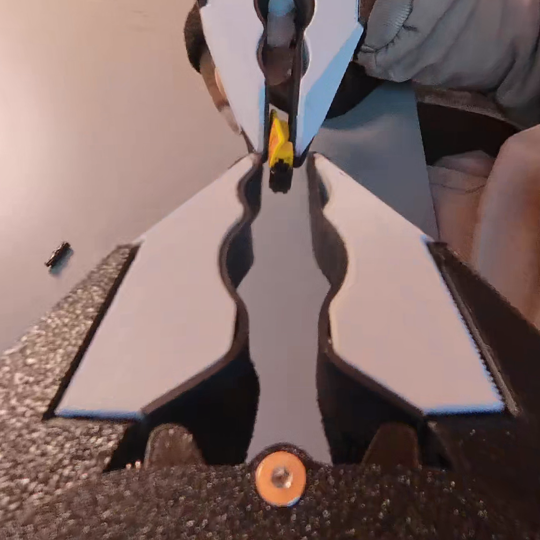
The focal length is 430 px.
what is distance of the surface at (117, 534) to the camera Estimated at 5.3 cm.
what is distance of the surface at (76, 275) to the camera Estimated at 24.4 cm.
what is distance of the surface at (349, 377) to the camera Estimated at 7.2 cm.
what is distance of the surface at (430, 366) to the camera Estimated at 7.2 cm.
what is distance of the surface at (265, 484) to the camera Estimated at 5.7 cm.
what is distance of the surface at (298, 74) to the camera Estimated at 15.5 cm.
